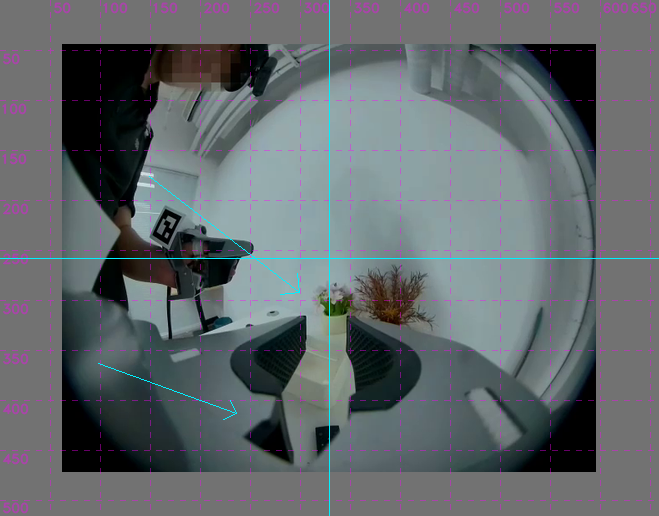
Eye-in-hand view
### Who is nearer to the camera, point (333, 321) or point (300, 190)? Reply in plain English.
Of point (300, 190) and point (333, 321), the one nearer the lens is point (333, 321).

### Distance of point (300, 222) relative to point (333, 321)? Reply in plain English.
The distance from point (333, 321) to point (300, 222) is 50.1 cm.

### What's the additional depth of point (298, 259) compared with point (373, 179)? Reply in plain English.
The depth of point (298, 259) exceeds that of point (373, 179) by 19.7 cm.

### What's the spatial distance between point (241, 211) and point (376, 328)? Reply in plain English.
A string stretched from point (241, 211) to point (376, 328) would measure 126.8 cm.

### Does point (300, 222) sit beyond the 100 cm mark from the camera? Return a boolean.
false

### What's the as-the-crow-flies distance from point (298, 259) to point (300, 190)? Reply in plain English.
From point (298, 259) to point (300, 190) it is 38.5 cm.

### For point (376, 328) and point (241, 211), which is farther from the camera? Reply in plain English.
Looking at point (376, 328) and point (241, 211), the one further back is point (241, 211).

